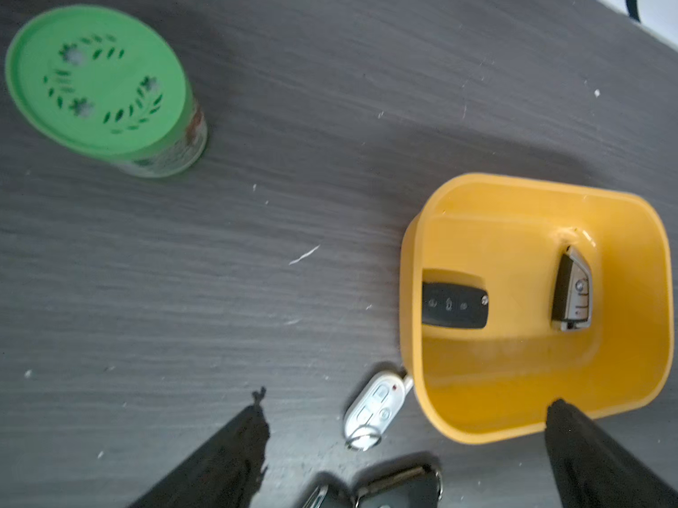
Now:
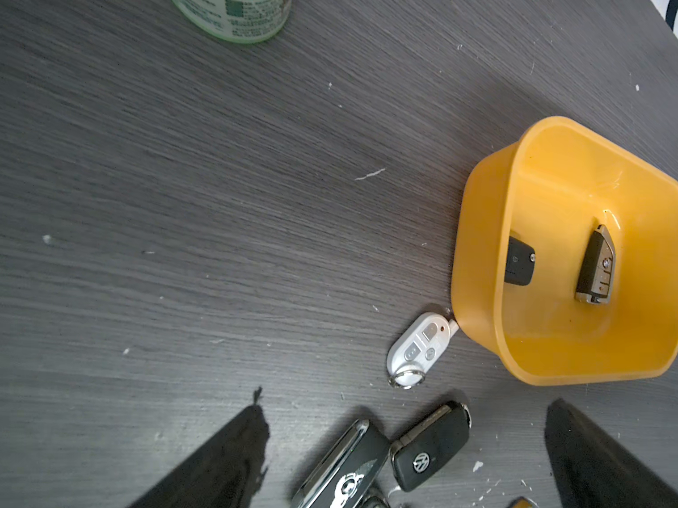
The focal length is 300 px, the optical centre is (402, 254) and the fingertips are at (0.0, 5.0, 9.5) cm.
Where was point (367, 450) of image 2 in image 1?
out of view
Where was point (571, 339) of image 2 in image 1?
[553, 371]
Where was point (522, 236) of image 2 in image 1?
[475, 277]
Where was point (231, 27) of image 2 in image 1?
[152, 171]
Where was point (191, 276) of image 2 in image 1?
[148, 381]
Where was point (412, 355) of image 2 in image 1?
[365, 419]
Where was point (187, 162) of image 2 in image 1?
[134, 286]
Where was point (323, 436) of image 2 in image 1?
[288, 505]
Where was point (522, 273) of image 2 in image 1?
[475, 318]
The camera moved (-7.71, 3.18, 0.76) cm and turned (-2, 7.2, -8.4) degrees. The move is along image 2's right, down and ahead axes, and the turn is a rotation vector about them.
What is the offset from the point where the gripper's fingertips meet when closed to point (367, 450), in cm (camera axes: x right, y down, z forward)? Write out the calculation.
Match in image 1: out of view, so can't triangulate
Depth by eye ≈ 19.0 cm
Right of the camera ≈ -2.2 cm
Down from the camera ≈ 11.7 cm
From the fingertips = (right, down, depth) - fingertips = (-2.2, 11.7, 19.0) - (0.0, 5.0, 9.5) = (-2.2, 6.7, 9.5) cm
Would closing now pinch that exact spot? no
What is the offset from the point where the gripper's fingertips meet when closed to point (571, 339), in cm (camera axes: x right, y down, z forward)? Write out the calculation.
Match in image 1: (553, 371)
Lens distortion: small
Without the rotation = (553, 371) rotated by (2, -7.2, 8.4) degrees = (490, 371)
Parallax in x = 490 - 571 = -81 px
Pixels from centre = 490 - 402 = 88 px
Depth = (focal length · move right - pixels from centre · move ahead) / parallax = (300 · (-7.71) - 88 · 0.76) / (-81) = (-2313 - 66.88) / (-81) = -2379.88 / (-81) = 29.4 cm
Right of the camera ≈ 16.6 cm
Down from the camera ≈ 7.8 cm
From the fingertips = (right, down, depth) - fingertips = (16.6, 7.8, 29.4) - (0.0, 5.0, 9.5) = (16.6, 2.8, 19.9) cm
Would closing now pinch that exact spot? no
